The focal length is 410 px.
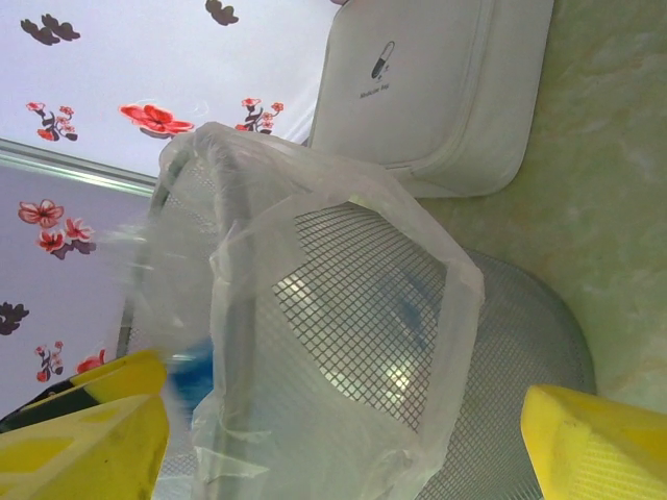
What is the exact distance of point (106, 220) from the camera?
819mm

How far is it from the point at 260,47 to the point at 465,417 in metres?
0.544

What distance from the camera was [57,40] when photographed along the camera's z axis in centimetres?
54.4

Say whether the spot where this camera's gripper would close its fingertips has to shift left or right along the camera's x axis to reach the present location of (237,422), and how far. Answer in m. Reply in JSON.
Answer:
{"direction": "left", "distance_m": 0.030}

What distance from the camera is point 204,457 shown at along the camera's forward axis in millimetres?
114

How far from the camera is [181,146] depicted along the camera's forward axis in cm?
21.6

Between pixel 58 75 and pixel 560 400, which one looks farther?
pixel 58 75

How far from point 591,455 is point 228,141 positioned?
167 millimetres

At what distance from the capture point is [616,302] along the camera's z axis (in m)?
0.286

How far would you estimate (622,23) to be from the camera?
314 mm

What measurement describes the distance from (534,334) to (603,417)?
0.680ft

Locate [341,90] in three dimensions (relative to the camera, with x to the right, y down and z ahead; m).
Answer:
(0.006, -0.190, 0.479)

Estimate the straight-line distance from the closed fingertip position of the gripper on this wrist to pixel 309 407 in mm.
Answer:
38

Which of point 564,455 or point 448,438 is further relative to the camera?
point 448,438

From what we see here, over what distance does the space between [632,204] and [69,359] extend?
842 mm

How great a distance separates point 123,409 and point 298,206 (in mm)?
99

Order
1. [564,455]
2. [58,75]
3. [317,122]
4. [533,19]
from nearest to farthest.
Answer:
[564,455], [533,19], [317,122], [58,75]

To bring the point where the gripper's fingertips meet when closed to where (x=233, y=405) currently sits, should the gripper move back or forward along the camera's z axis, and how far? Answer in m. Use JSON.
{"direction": "forward", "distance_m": 0.021}

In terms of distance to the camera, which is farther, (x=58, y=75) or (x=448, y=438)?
(x=58, y=75)

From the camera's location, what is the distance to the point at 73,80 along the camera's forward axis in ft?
2.004

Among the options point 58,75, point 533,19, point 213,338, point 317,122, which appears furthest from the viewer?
point 58,75

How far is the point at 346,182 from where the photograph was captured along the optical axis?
194 mm

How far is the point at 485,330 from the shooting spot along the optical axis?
0.755 ft

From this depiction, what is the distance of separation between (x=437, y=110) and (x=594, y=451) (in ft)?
1.033

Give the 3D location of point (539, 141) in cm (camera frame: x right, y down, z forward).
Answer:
(17.9, -9.7, 35.7)

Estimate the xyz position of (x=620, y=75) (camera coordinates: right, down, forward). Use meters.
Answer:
(0.219, -0.135, 0.310)

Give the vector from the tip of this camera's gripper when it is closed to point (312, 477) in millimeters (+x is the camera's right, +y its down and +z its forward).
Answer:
(-9, 34, 31)
